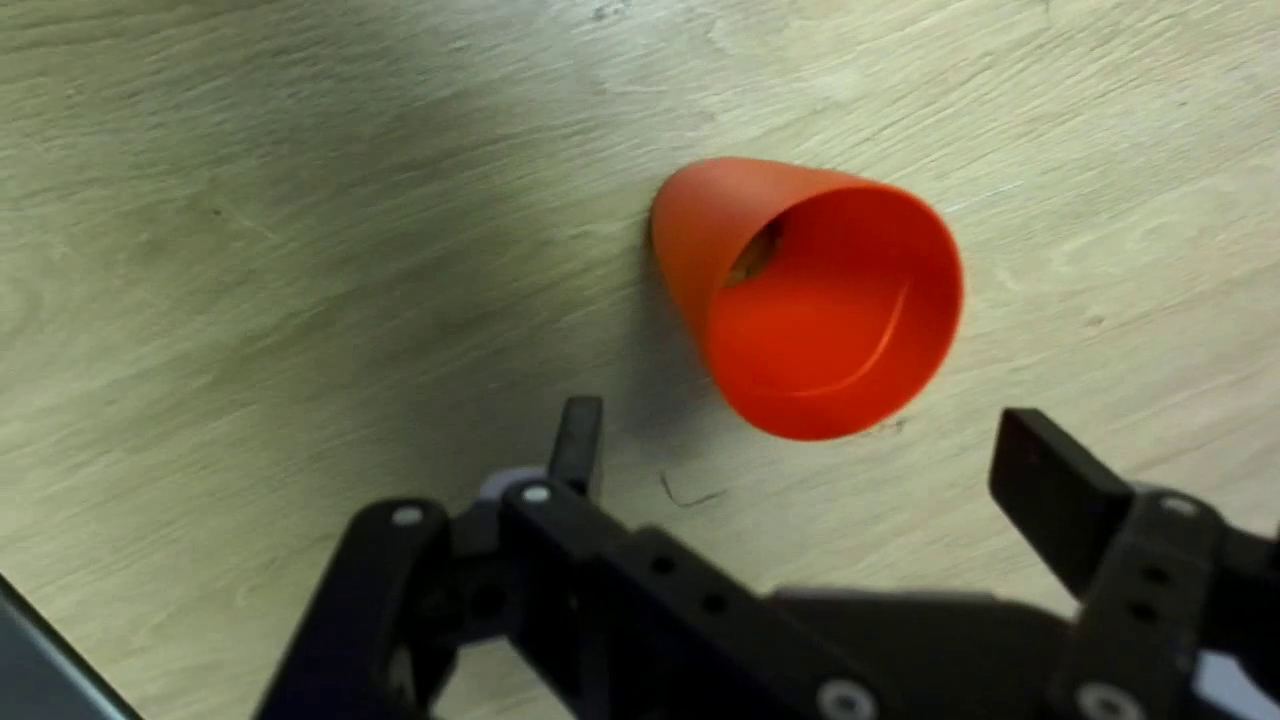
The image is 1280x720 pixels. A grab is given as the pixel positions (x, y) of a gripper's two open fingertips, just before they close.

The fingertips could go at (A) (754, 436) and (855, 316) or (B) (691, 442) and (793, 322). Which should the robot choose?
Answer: B

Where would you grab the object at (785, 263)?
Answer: [[725, 413], [765, 156]]

